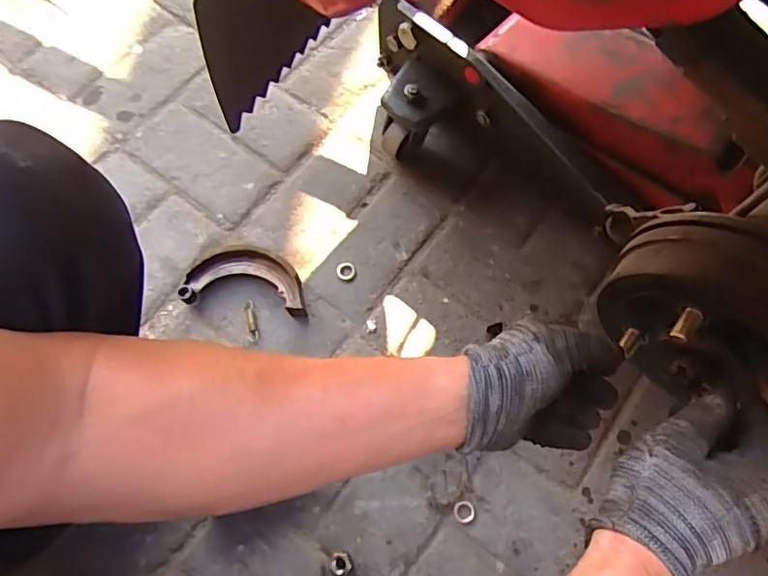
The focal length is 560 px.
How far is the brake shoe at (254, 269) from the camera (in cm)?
65.0
